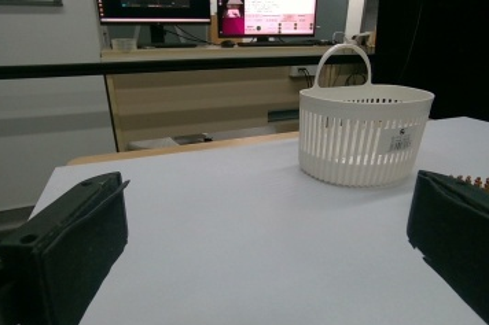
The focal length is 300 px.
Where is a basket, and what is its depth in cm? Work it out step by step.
Location: (364, 135)
Edges: (299, 93), (423, 130)
Size in pixels = √((423 − 299)² + (130 − 93)²) = 129 px
Real size ≈ 14.5 cm
Distance = focal length × real size ÷ size in pixels = 300 × 14.5 ÷ 129 = 33.7 cm
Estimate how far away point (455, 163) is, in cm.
41.1
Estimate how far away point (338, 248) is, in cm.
24.7
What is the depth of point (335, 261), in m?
0.234
